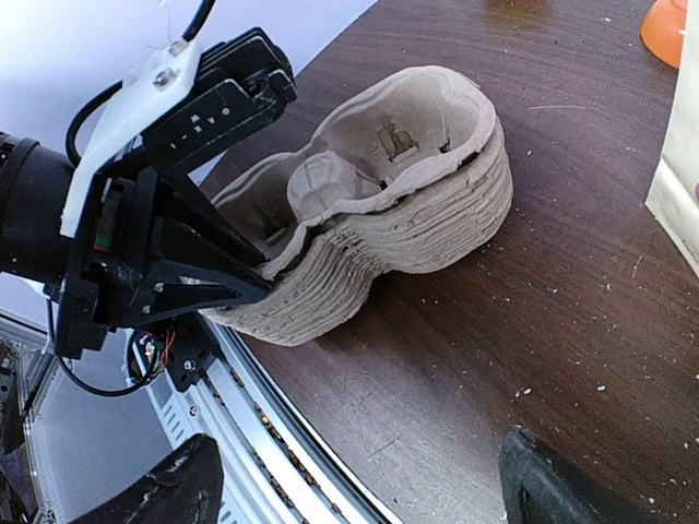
Camera-wise, the spot at pixel (103, 28) or the spot at pixel (249, 432), which is closer? Answer: The spot at pixel (249, 432)
Kindly provide the distance between the spot at pixel (249, 432) and the spot at pixel (672, 177). A rough figure will do. Answer: Approximately 37 cm
Between the spot at pixel (672, 177) and the spot at pixel (72, 368), which is at greater depth? Answer: The spot at pixel (72, 368)
From where this photo was taken, how far away is the spot at pixel (625, 442)? A rough figure will do. Answer: Approximately 17 cm
how far between the spot at pixel (103, 28) and the spot at pixel (430, 134)
A rough figure will do. Answer: Approximately 45 cm
Distance between the spot at pixel (625, 442) and the spot at pixel (72, 368) please
A rough figure will do. Answer: Approximately 70 cm
